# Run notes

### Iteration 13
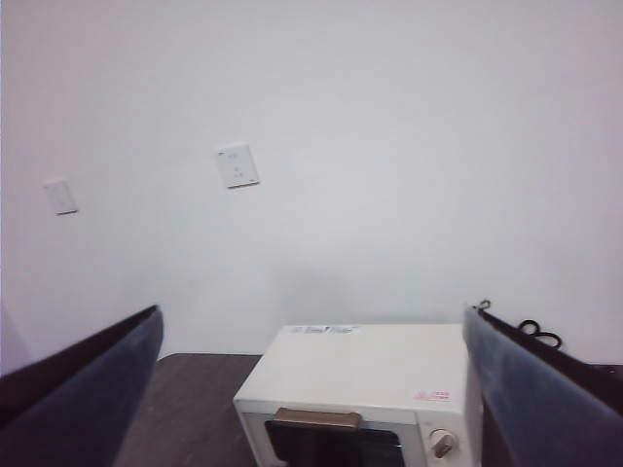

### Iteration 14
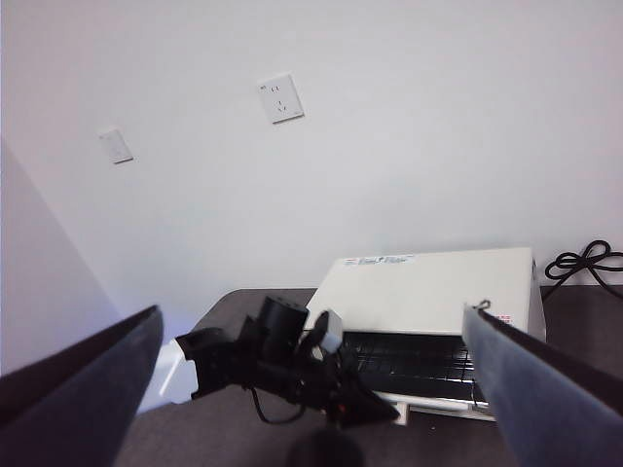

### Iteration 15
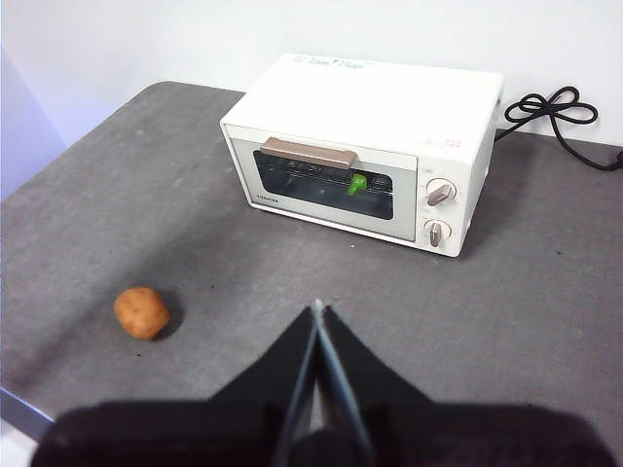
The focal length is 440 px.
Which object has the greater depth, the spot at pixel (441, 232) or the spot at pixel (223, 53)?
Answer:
the spot at pixel (223, 53)
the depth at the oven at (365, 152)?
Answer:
56.2 cm
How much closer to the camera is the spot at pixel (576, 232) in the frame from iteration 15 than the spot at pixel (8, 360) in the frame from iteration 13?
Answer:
78.4 cm
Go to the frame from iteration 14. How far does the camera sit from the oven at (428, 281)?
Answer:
71.6 cm
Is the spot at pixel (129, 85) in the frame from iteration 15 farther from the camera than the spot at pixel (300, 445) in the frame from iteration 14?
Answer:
yep
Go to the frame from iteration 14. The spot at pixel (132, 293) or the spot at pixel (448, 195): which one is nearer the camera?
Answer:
the spot at pixel (448, 195)
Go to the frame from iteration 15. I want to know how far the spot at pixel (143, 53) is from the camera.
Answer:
112.9 cm
